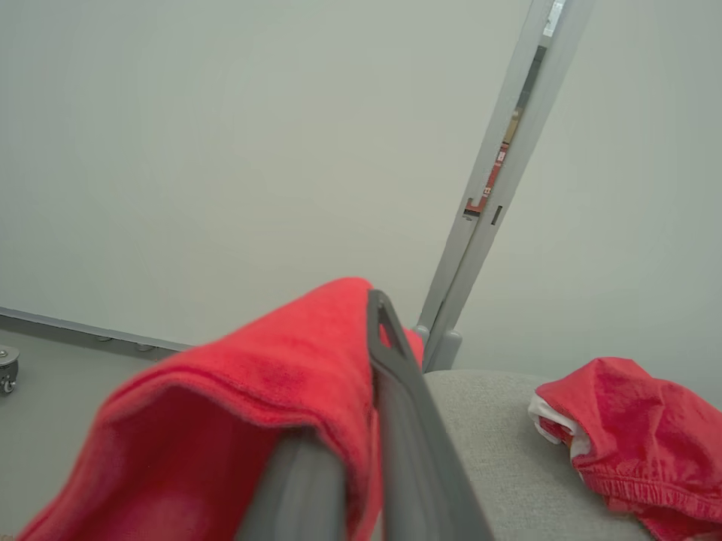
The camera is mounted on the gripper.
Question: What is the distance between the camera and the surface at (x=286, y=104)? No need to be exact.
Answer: It's about 0.59 m away.

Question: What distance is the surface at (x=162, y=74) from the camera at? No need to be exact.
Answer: About 0.57 m.

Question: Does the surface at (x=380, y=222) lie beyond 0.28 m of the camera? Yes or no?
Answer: Yes.

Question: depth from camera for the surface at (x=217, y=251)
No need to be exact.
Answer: Estimated at 0.69 m.

